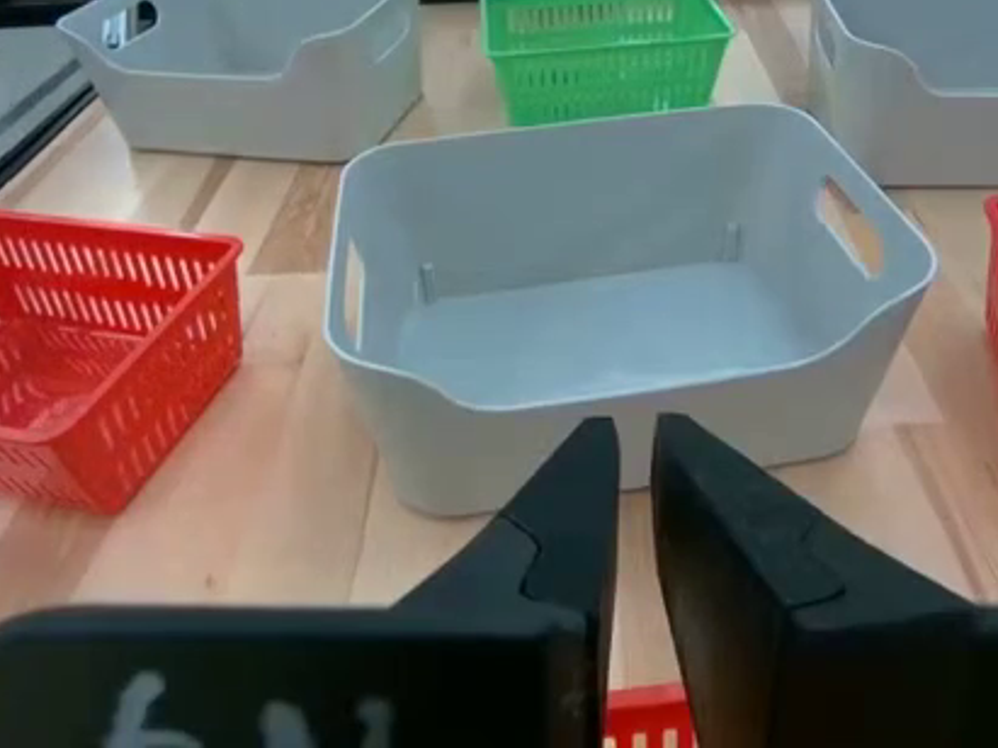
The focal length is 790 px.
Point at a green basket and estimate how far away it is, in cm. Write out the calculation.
Position in the image: (605, 52)
Edge pixels: (495, 61), (727, 40)
Apparent size = √((727 − 495)² + (61 − 40)²) = 233 px
Actual size ≈ 14.4 cm
Distance from the camera = focal length × actual size / apparent size = 790 × 14.4 / 233 = 48.8 cm
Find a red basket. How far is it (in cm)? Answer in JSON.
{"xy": [10, 360], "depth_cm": 35.8}
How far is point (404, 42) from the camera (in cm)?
52.8
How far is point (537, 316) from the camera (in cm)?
37.5
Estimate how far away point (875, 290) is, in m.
0.29
